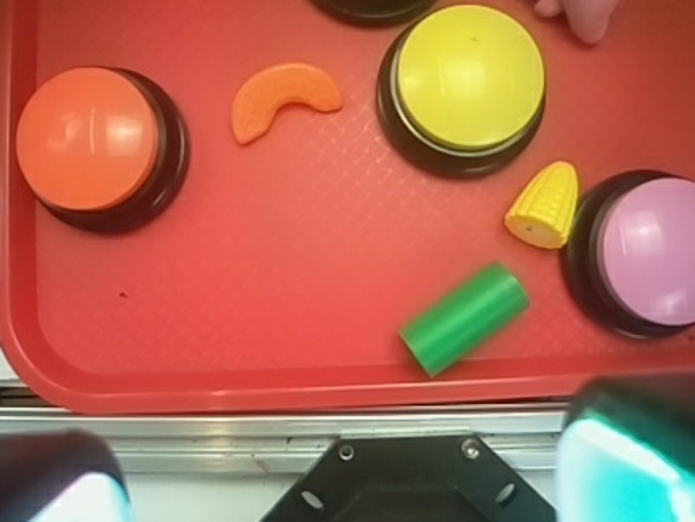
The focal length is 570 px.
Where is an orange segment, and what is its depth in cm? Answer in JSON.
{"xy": [281, 84], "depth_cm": 29.6}
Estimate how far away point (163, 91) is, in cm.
30.1
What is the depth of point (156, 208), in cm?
29.5
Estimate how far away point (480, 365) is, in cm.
29.6
